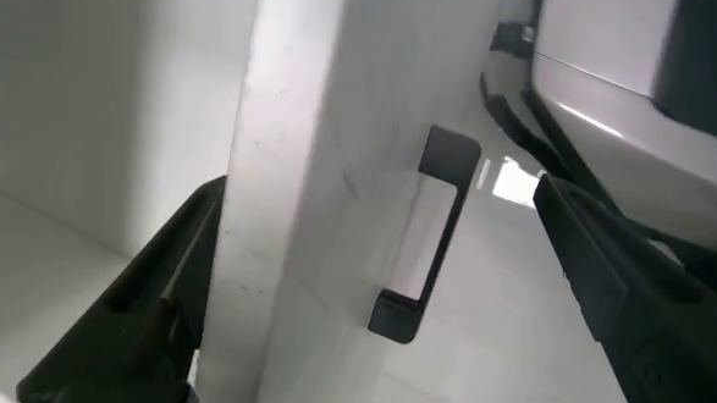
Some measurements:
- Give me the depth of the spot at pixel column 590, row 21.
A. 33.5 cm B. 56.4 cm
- A
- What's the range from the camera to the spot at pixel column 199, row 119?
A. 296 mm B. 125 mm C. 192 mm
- A
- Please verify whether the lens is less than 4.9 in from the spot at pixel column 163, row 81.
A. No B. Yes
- A
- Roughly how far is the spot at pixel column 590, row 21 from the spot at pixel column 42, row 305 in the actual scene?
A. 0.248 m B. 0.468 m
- B
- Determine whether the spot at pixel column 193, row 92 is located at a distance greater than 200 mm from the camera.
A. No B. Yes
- B
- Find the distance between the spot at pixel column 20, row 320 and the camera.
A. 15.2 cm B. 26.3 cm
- B
